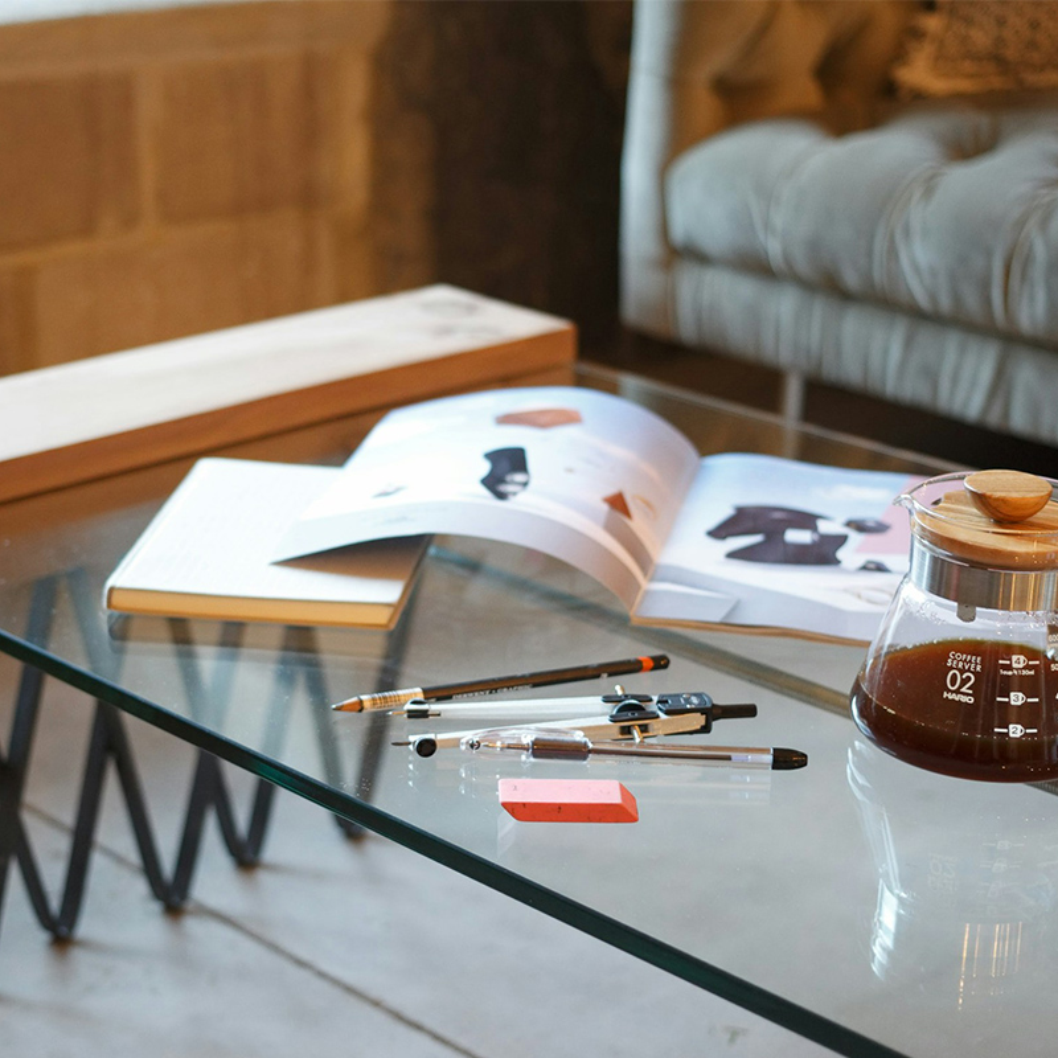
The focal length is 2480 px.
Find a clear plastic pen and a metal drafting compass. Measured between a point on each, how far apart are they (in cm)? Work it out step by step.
Clear plastic pen: pixel (655, 751), depth ≈ 105.4 cm
Metal drafting compass: pixel (581, 717), depth ≈ 108.2 cm
Difference in the image plane ≈ 3.2 cm
Depth difference = 108.2 - 105.4 = 2.8 cm
Straight-line distance = √(difference in the image plane² + depth difference²) = √(3.2² + 2.8²) = 4.3 cm
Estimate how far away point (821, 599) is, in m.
1.180
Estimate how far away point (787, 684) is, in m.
1.121
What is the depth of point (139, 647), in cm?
114.6
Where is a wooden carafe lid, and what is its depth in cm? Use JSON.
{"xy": [1007, 523], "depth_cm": 100.3}
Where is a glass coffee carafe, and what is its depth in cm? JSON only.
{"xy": [1020, 632], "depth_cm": 100.9}
